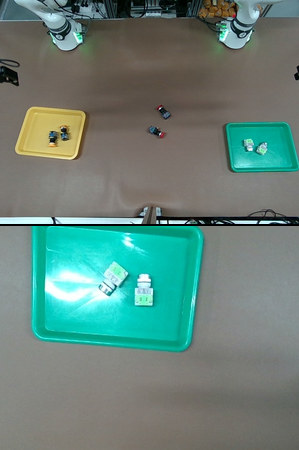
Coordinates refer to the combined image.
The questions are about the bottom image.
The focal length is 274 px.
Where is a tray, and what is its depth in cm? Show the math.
Position in the image: (80, 315)
Edge pixels: (32, 274), (197, 288)
Apparent size = √((197 − 32)² + (288 − 274)²) = 166 px
Actual size ≈ 34.0 cm
Depth = focal length × actual size ÷ apparent size = 274 × 34.0 ÷ 166 = 56.1 cm
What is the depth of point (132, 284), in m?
0.578
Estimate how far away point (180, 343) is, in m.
0.590
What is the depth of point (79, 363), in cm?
61.3
